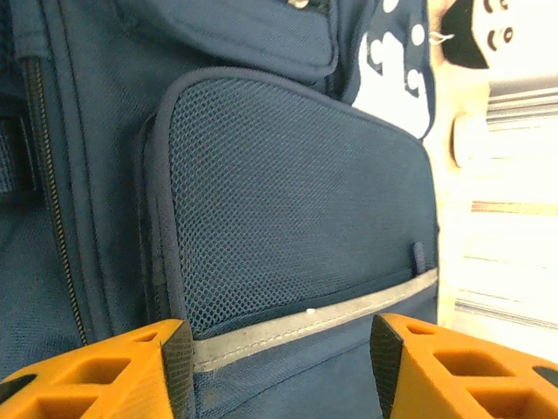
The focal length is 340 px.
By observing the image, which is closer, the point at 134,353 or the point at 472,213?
the point at 134,353

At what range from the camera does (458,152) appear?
1.893 feet

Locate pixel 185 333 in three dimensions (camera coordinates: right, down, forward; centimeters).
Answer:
(-2.4, 3.2, 8.9)

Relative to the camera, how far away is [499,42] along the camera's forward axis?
490 millimetres

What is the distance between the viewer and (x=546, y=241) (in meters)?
0.670

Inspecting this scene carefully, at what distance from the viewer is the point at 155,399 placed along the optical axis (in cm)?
7.0

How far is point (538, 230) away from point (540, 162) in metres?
0.152

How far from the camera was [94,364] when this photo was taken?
7.1 cm

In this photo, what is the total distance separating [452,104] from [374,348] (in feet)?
2.007

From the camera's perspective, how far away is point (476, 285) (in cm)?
71.6

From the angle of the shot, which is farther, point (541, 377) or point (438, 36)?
point (438, 36)

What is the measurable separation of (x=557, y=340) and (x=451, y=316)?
0.175 m

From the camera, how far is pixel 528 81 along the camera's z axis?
30.15 inches

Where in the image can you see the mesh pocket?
(288, 201)

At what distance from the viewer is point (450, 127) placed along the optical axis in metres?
0.584

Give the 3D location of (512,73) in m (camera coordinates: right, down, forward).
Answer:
(0.531, -0.304, 0.760)

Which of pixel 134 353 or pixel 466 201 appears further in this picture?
pixel 466 201

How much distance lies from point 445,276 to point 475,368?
0.621m
